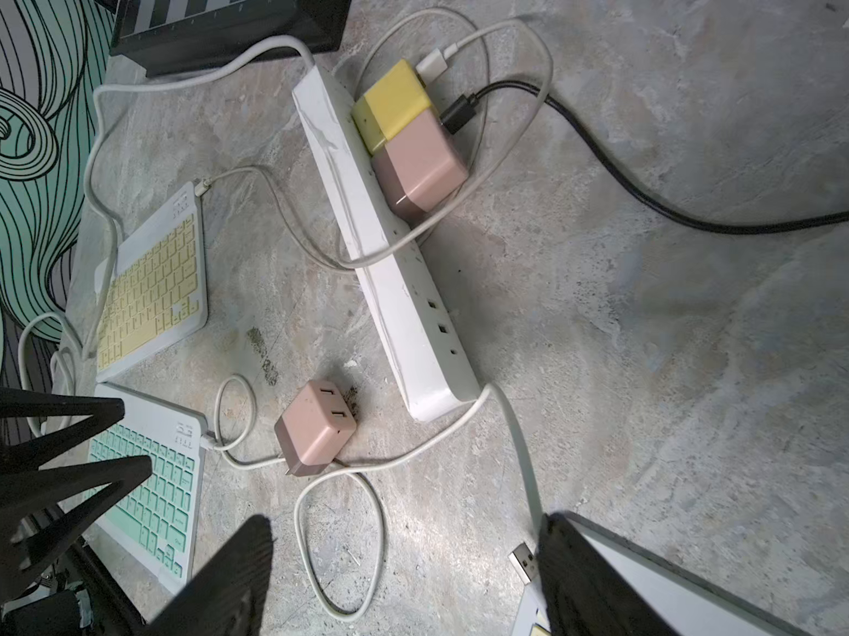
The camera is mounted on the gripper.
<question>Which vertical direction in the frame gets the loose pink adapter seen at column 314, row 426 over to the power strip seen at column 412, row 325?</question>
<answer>up</answer>
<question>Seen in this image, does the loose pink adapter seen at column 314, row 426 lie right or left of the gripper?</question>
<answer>left</answer>
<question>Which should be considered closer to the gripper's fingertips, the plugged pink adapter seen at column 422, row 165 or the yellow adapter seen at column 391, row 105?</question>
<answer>the plugged pink adapter</answer>
